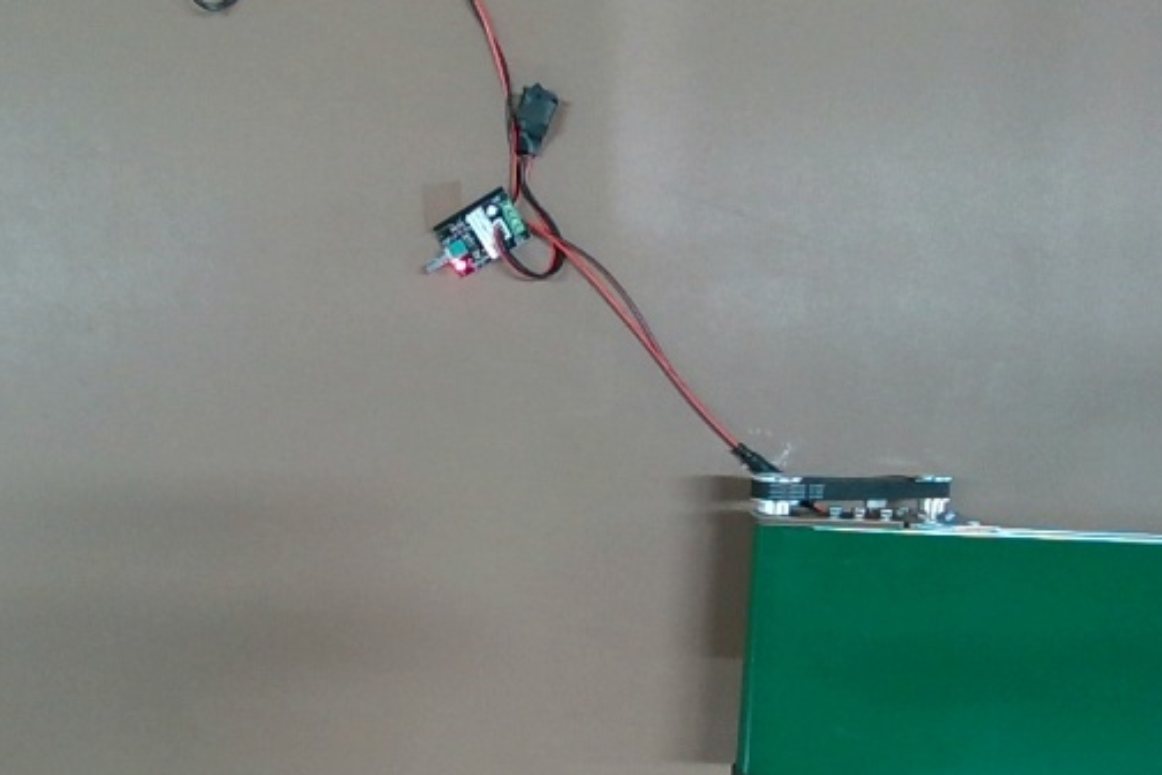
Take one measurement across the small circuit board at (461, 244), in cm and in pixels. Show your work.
Actual size ≈ 6.4 cm
Endpoints: (427, 265), (518, 211)
Size in the image = √((518 − 427)² + (265 − 211)²) = 106 px
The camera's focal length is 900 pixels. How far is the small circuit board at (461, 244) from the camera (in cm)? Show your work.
Distance = focal length × actual size / size in the image = 900 × 6.4 / 106 = 54.3 cm
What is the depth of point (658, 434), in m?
0.558
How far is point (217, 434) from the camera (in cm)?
56.8
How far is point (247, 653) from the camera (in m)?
0.585
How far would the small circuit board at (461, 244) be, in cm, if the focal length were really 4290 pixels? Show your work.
Distance = focal length × actual size / size in the image = 4290 × 6.4 / 106 = 259.0 cm
